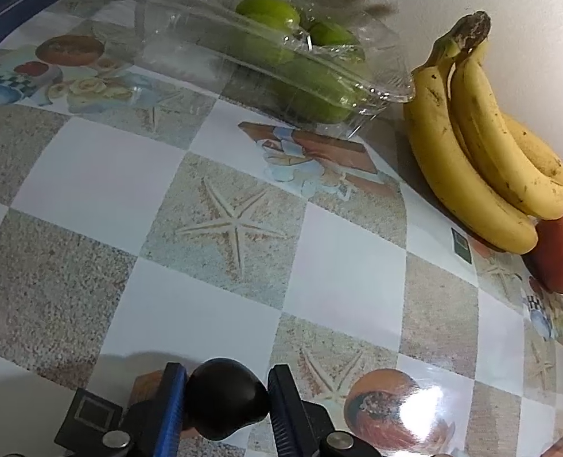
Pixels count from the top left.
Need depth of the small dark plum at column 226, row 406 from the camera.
In camera coordinates, the small dark plum at column 226, row 406 has a depth of 4.0 inches.
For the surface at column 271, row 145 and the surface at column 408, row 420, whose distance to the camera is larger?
When the surface at column 271, row 145 and the surface at column 408, row 420 are compared by camera distance, the farther is the surface at column 271, row 145.
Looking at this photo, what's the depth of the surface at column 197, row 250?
The camera's distance to the surface at column 197, row 250 comes out to 5.9 inches.
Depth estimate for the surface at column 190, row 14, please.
From where the picture was taken, the surface at column 190, row 14 is about 6.8 inches away.
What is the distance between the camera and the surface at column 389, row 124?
As far as I can tell, the surface at column 389, row 124 is 10.9 inches from the camera.
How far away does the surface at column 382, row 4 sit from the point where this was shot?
Measured from the camera, the surface at column 382, row 4 is 10.4 inches away.
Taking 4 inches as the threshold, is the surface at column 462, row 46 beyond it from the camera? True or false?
true
